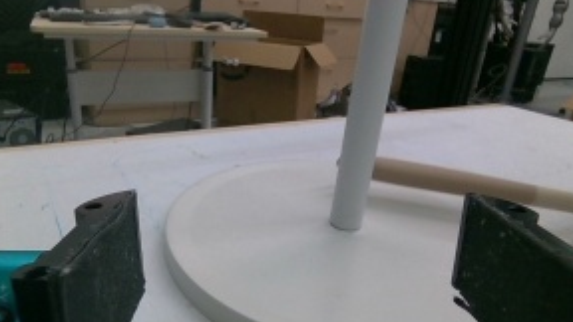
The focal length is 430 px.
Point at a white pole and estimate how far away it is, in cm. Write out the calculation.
Pixel: (363, 156)
Edges: (353, 89), (386, 96)
Span in the image = √((386 - 353)² + (96 - 89)²) = 34 px
True span ≈ 1.7 cm
Distance = focal length · true span / span in the image = 430 · 1.7 / 34 = 21.5 cm
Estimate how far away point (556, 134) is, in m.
0.523
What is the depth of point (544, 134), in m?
0.520
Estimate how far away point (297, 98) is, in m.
2.369
